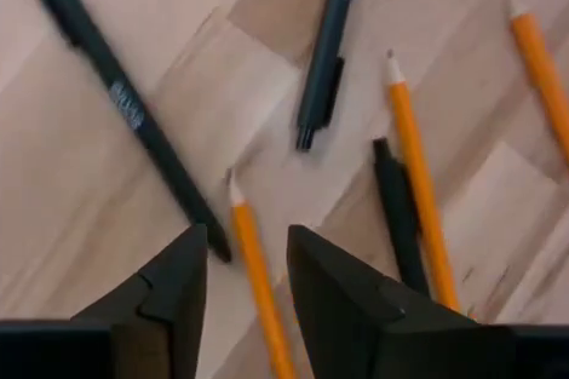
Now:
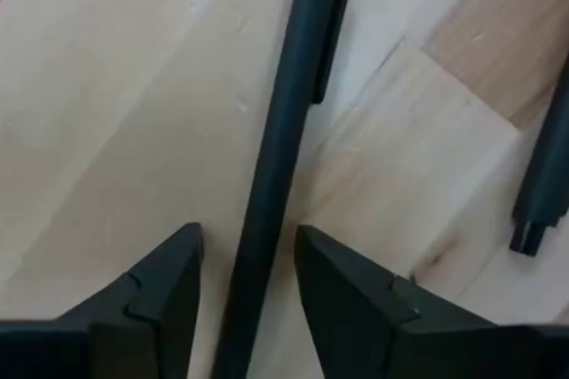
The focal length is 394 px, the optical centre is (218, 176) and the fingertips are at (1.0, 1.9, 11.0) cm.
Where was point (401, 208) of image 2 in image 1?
[222, 123]
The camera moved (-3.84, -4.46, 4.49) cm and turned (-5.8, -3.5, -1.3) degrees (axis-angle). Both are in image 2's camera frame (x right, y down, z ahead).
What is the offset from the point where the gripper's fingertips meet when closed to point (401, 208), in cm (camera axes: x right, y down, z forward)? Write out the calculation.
Match in image 1: (222, 123)
Lens distortion: small
With the camera's turn undone = (222, 123) rotated by (5.8, 3.5, 1.3) degrees = (248, 82)
Shift in x = 248 - 401 = -153 px
Pixels from centre = 248 - 218 = 30 px
Depth = (focal length * move right - pixels from centre * move ahead) / shift = (394 * (-3.84) - 30 * 4.49) / (-153) = (-1512.96 - 134.7) / (-153) = -1647.66 / (-153) = 10.8 cm
Right of the camera = (x - centre x) * depth / focal length = (401 - 218) * 10.8 / 394 = 5.0 cm
Down from the camera = (y - centre y) * depth / focal length = (208 - 176) * 10.8 / 394 = 0.9 cm
Offset = (right, down, depth) - fingertips = (5.0, 0.9, 10.8) - (1.0, 1.9, 11.0) = (4.0, -1.0, -0.2) cm
Between the fingers? maybe
